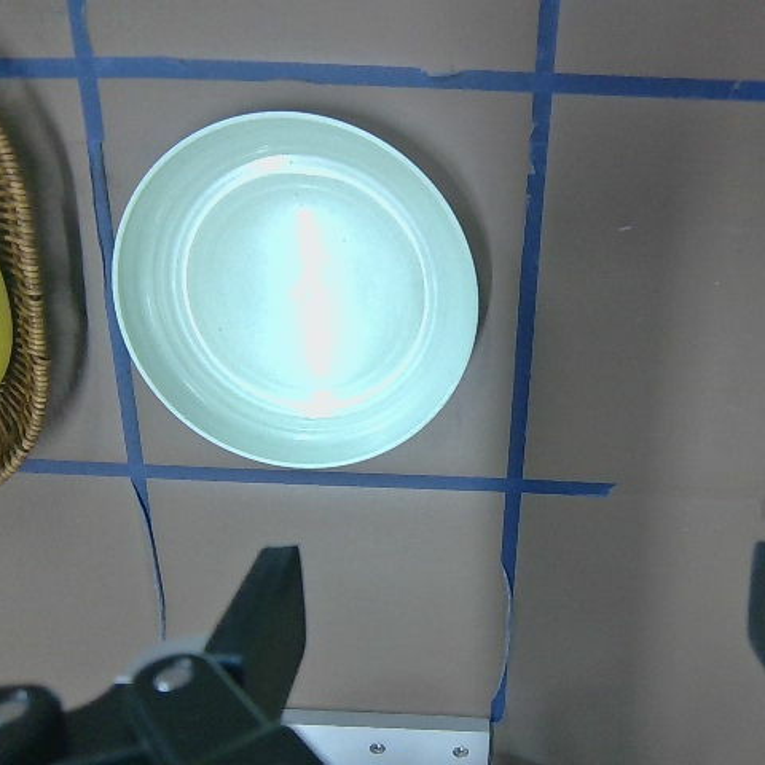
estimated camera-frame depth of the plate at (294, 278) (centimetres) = 42
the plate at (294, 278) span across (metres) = 0.20
